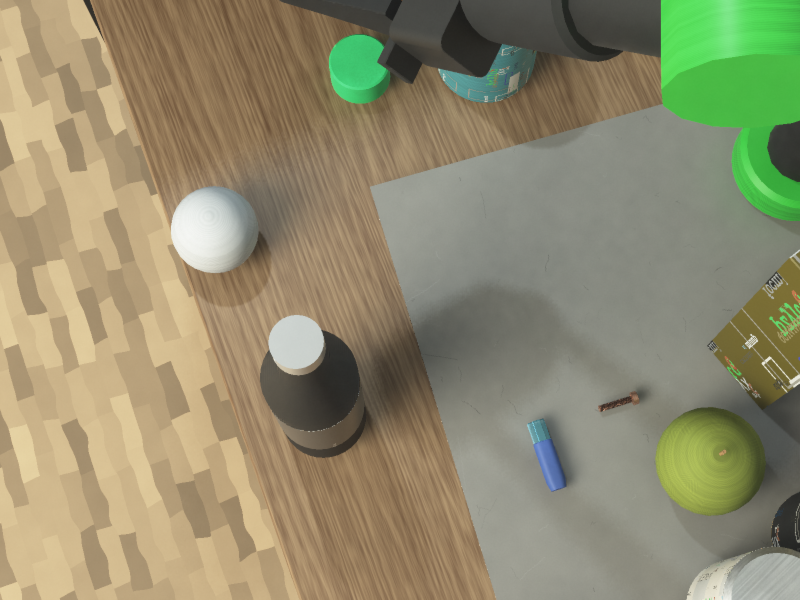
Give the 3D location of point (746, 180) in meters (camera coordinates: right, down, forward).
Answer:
(0.248, -0.086, 0.971)

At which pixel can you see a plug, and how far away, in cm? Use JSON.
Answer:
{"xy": [547, 455], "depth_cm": 93.5}

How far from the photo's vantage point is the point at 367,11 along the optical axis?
2.073 feet

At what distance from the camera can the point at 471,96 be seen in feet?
3.30

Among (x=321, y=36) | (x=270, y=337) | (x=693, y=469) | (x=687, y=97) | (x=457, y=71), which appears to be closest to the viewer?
(x=687, y=97)

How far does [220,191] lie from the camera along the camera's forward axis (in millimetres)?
947

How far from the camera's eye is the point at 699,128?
100.8 cm

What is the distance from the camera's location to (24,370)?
5.335ft

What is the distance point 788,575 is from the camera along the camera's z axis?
0.81 m

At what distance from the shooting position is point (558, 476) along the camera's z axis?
93.1cm

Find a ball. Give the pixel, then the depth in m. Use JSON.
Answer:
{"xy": [214, 229], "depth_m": 0.932}

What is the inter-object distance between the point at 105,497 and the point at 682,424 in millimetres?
882

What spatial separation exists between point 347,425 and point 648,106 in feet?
1.14

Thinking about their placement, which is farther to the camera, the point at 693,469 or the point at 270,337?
the point at 693,469

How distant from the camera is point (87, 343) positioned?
163.4 centimetres

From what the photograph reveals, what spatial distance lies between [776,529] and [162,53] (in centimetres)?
56.5

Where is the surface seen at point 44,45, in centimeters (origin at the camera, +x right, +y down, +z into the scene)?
(-45.4, -32.5, 173.4)

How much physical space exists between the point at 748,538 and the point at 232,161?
1.500ft

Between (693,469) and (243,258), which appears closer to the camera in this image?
(693,469)
